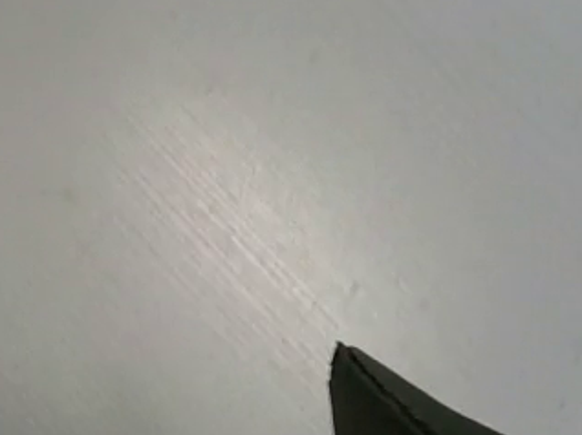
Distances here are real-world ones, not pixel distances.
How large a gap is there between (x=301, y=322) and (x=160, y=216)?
0.267 feet

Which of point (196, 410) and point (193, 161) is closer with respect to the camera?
point (196, 410)

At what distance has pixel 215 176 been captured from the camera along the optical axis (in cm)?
33.7

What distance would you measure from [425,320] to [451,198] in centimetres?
5.9

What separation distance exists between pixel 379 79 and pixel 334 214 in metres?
0.07

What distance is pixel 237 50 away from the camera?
0.35m

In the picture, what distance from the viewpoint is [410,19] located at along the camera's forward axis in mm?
366

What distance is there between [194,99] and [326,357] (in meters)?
0.14

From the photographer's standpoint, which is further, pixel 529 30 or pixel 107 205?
pixel 529 30

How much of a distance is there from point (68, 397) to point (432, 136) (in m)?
0.21

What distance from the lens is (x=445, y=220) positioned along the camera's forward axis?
350 millimetres

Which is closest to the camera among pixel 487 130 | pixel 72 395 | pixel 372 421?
pixel 372 421

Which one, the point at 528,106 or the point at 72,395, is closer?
the point at 72,395

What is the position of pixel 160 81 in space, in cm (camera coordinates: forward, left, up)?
(34.2, 6.2, 6.5)

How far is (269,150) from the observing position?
343 mm

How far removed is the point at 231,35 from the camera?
35.1 centimetres

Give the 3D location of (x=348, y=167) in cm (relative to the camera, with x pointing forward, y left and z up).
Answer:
(34.8, -2.6, 2.3)

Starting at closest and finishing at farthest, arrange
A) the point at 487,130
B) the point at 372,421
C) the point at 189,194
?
the point at 372,421 < the point at 189,194 < the point at 487,130

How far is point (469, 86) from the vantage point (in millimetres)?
364

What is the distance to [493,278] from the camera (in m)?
0.35

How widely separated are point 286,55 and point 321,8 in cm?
2.9

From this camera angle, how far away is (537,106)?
0.37m

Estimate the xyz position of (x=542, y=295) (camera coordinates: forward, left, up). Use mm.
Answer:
(350, -115, -37)
